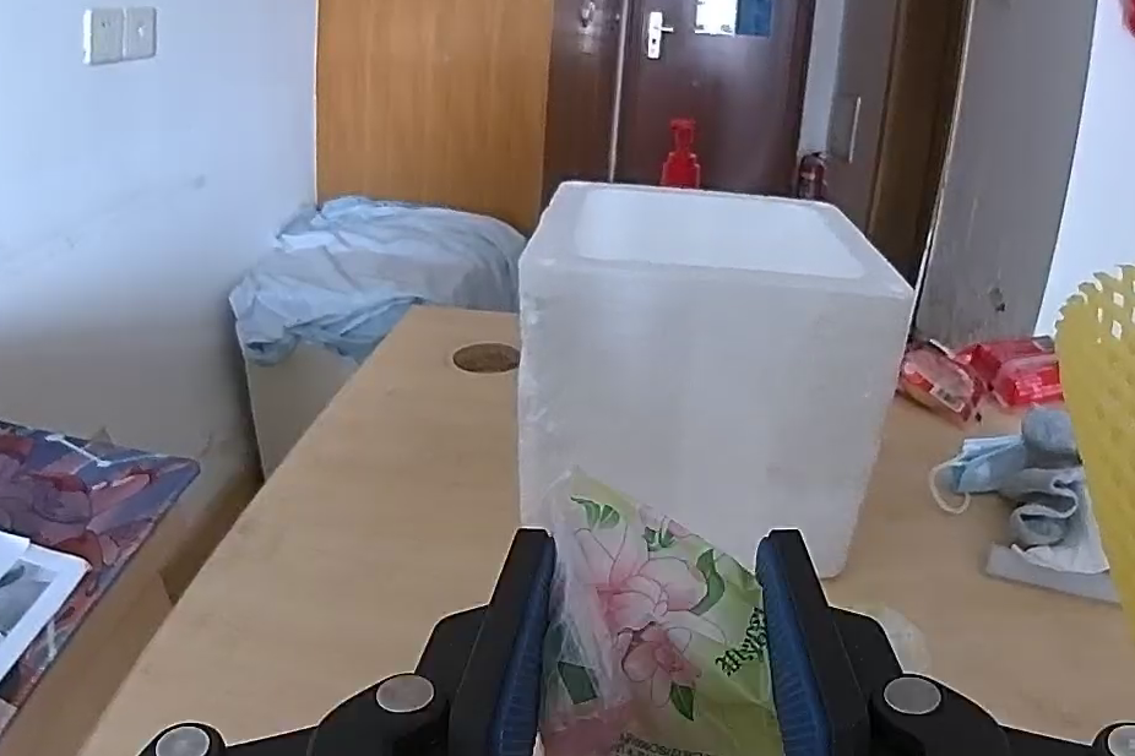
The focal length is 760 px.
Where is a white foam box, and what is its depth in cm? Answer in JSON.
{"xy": [707, 347], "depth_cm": 32.0}
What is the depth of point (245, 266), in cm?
141.8
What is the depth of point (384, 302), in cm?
133.3
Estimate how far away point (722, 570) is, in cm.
11.5
